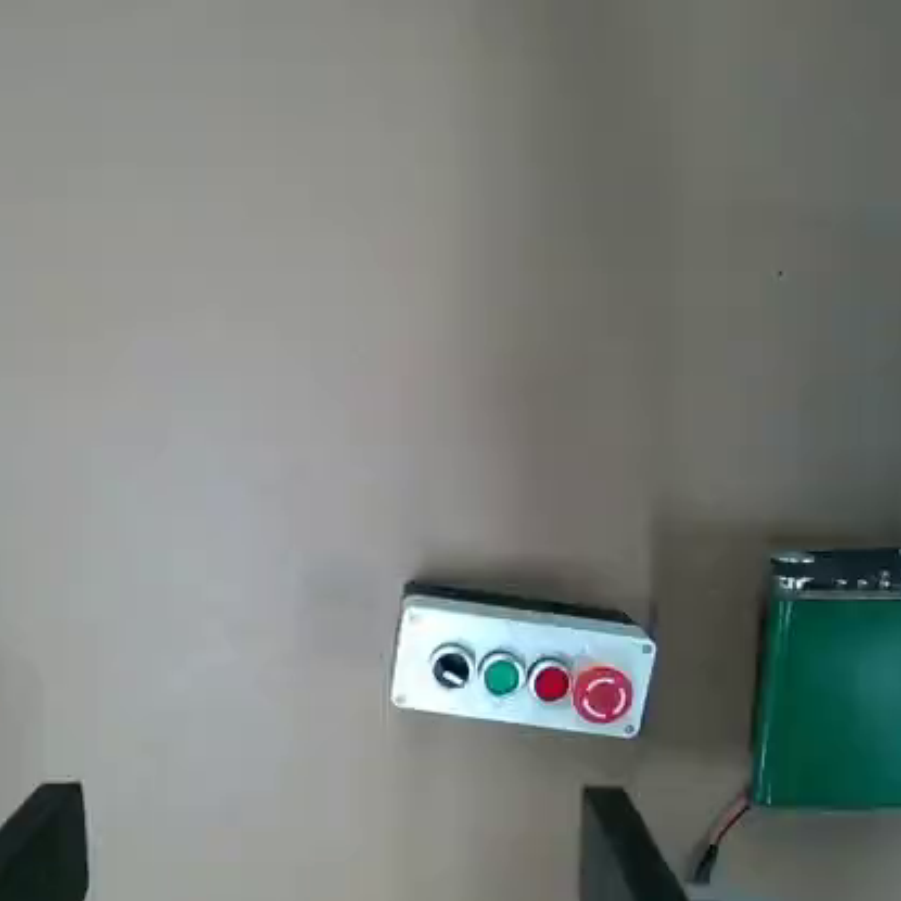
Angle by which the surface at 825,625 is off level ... 1°
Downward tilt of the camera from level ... 83°
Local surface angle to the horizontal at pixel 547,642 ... 16°
